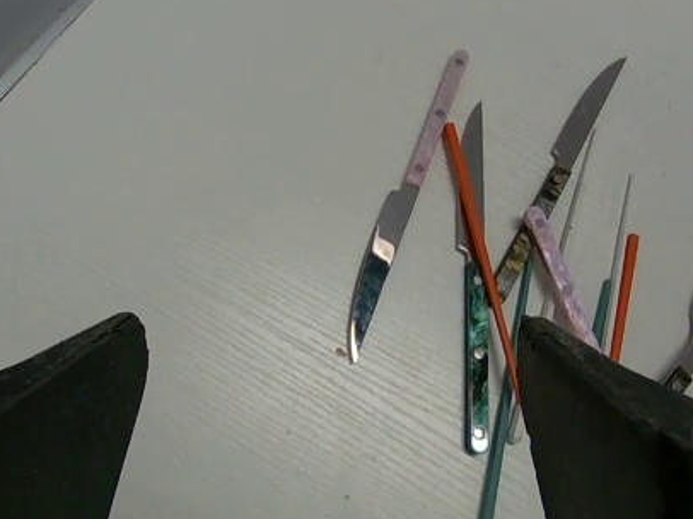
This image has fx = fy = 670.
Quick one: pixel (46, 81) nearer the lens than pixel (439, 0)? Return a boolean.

True

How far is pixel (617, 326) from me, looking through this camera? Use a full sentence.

From the look of it, pixel (617, 326) is 17 inches from the camera.

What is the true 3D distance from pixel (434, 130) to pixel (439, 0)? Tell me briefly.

The distance of pixel (434, 130) from pixel (439, 0) is about 4 inches.

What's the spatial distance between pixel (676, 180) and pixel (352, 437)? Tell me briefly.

From pixel (676, 180) to pixel (352, 437) it is 12 inches.

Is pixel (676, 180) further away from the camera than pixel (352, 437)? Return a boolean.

True

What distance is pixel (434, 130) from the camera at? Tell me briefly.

Pixel (434, 130) has a depth from the camera of 18 inches.

